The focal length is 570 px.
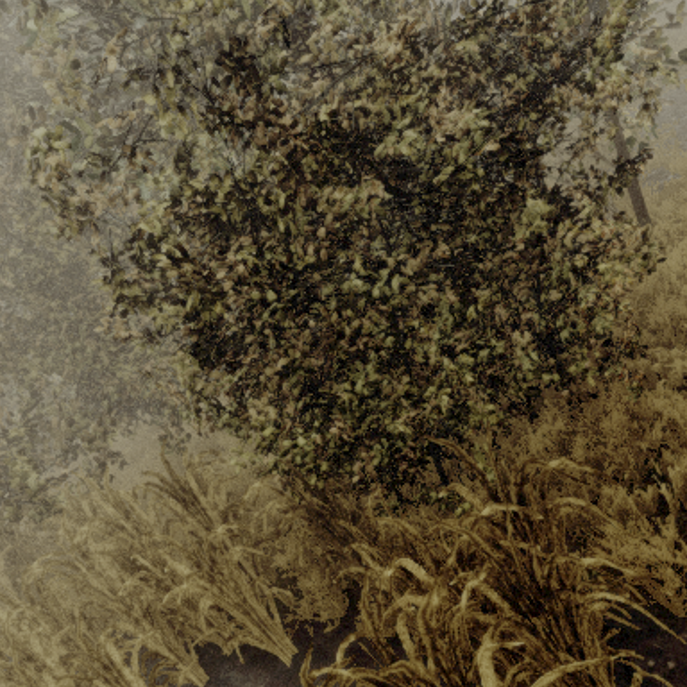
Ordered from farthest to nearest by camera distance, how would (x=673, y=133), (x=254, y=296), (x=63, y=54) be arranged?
(x=673, y=133)
(x=63, y=54)
(x=254, y=296)

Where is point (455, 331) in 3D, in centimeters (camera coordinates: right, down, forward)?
(88, -6, 460)

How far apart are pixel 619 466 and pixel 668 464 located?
1.17 ft

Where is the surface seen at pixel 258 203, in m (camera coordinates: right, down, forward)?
(-0.47, -0.74, 3.29)

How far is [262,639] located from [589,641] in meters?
2.99

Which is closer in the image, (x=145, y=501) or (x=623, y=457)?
(x=623, y=457)

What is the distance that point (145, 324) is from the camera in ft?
31.3

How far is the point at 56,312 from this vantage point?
871 centimetres

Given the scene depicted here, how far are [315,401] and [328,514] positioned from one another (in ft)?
3.60

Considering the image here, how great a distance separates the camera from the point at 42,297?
8294 millimetres

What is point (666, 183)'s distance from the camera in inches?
378

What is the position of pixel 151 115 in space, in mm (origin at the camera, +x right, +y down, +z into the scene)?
(-1244, -1430, 3905)

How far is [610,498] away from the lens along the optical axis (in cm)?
428

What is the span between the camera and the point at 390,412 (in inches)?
173

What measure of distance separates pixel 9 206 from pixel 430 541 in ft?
25.1

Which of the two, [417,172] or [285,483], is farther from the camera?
[285,483]

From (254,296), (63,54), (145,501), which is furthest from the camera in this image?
(145,501)

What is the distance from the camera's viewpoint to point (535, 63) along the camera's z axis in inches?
176

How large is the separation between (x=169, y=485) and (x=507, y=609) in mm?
3728

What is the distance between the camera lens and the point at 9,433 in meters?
7.88

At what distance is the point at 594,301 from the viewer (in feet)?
16.1

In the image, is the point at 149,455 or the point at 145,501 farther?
the point at 149,455

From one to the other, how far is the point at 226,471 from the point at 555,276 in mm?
5158
